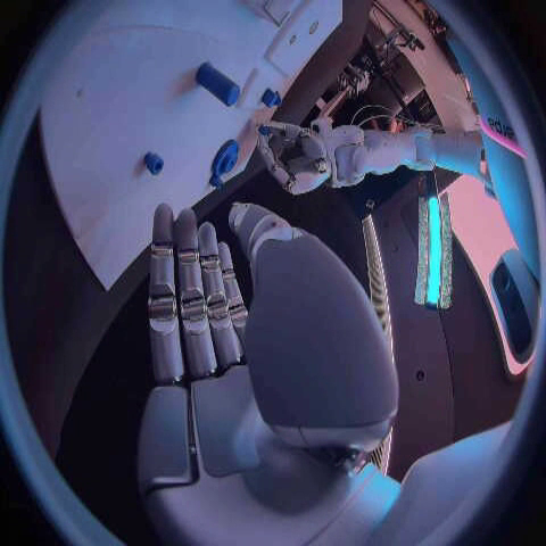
estimated depth of the spot at <233, 124>: 19.2 cm
the spot at <148, 160> range from camera: 9.4 cm
the spot at <184, 170>/the spot at <225, 150> closer to camera: the spot at <184, 170>
the spot at <193, 189> observed depth: 23.1 cm
depth to the spot at <192, 151>: 15.9 cm
the spot at <141, 167> distance from lens: 9.8 cm
